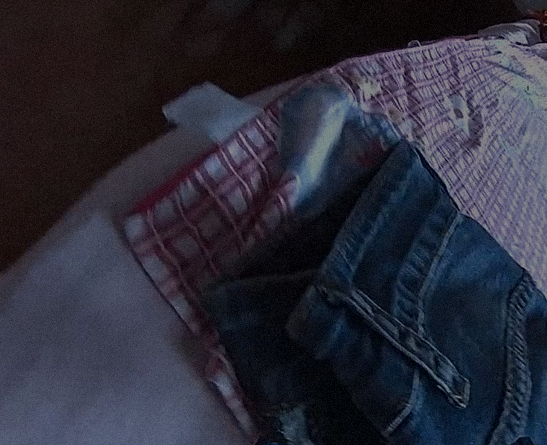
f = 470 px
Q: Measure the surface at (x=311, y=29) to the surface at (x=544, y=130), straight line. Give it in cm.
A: 70.2
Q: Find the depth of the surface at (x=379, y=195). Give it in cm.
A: 16.6
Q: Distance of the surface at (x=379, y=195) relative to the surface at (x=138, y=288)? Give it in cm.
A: 9.2
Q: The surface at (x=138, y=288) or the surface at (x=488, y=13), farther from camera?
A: surface at (x=488, y=13)
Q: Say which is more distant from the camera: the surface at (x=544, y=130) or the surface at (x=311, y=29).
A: surface at (x=311, y=29)
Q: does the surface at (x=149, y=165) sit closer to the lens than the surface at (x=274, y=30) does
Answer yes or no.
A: yes
